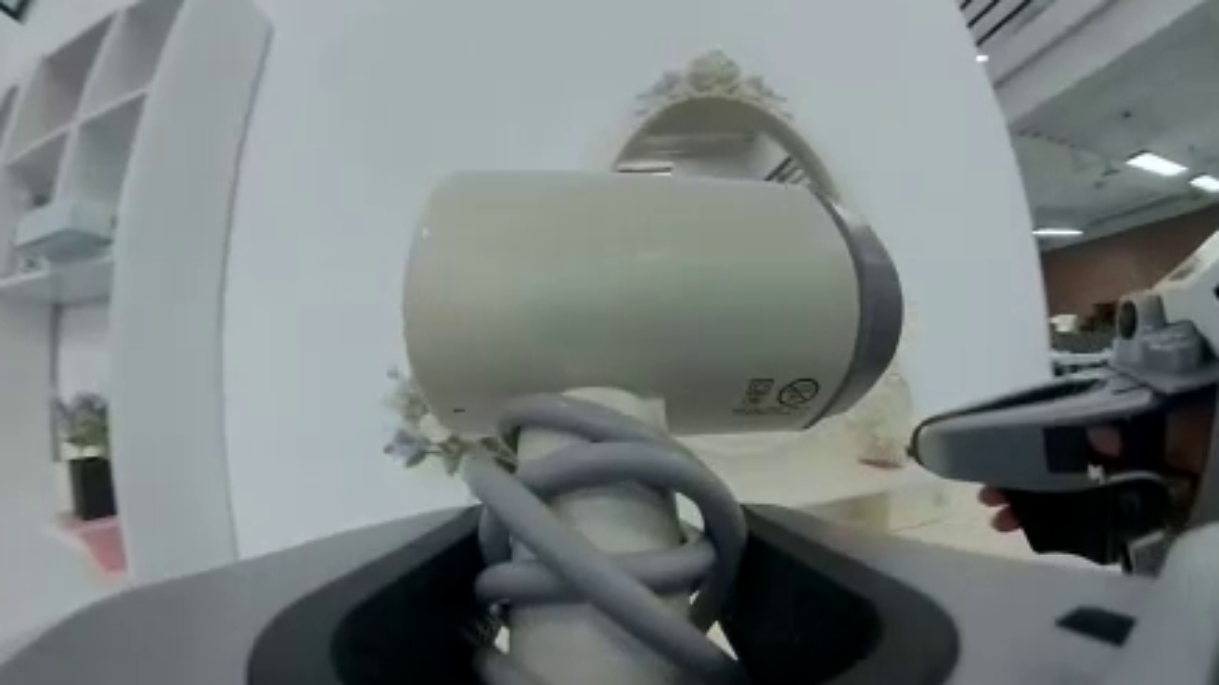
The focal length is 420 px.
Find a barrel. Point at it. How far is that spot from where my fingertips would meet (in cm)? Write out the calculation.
Where the fingertips would meet: pixel (637, 496), depth ≈ 11.0 cm
Barrel: pixel (638, 310), depth ≈ 9.4 cm
Forward = object depth − fingertip depth = 9.4 − 11.0 = -1.6 cm
Right of the fingertips ≈ -0.1 cm
Down from the fingertips ≈ -5.2 cm
Distance = √(forward² + right² + down²) = √((-1.6)² + (-0.1)² + (-5.2)²) = 5.4 cm
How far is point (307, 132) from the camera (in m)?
0.70
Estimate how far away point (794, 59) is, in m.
0.77
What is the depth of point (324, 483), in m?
0.62
